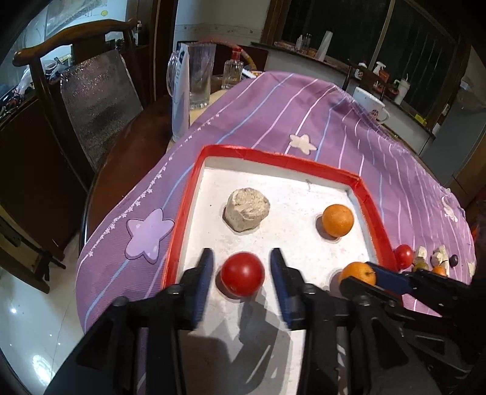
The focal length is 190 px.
the red tomato at column 242, row 274 grasp width: 1.1 in
farthest of the white cup at column 370, row 104 and the orange at column 337, row 220: The white cup
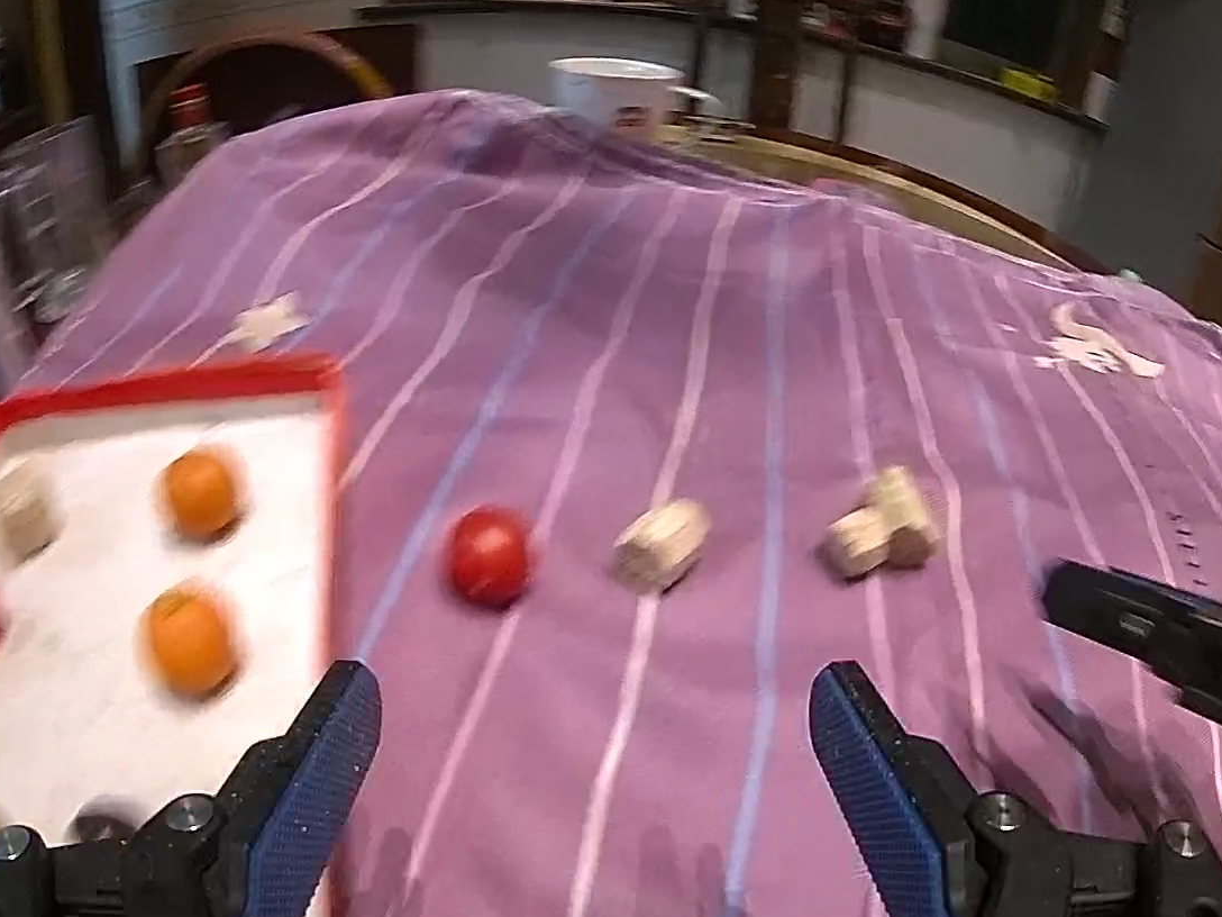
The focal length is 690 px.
the single beige block at column 660, row 543 grasp width: 1.0 in
farthest of the purple striped cloth at column 712, row 357 and the red tomato-like fruit at column 490, row 554: The purple striped cloth
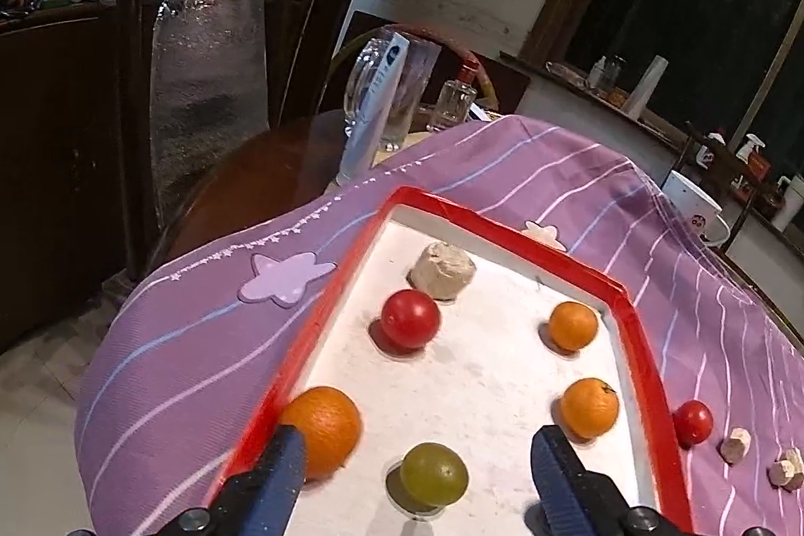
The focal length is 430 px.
farthest of the green grape at column 433, row 474 and the white mug at column 691, row 207: The white mug
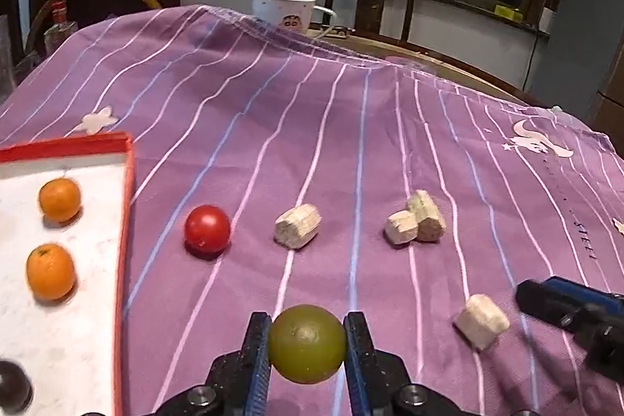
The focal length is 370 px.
farthest of the striped cloth at column 310, row 121 and the green fruit at column 307, row 343: The striped cloth
